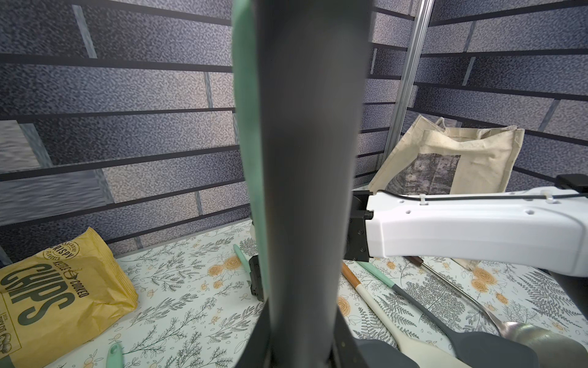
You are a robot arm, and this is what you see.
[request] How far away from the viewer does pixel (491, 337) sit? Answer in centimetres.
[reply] Approx. 35.3 centimetres
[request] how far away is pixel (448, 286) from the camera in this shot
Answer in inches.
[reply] Approx. 17.8 inches
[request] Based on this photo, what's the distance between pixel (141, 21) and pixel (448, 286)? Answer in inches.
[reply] Approx. 31.0 inches
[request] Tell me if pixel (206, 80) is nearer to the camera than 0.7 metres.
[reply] Yes
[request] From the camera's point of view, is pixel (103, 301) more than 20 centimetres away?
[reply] Yes
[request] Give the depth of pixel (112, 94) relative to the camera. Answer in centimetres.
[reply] Approx. 39.2 centimetres
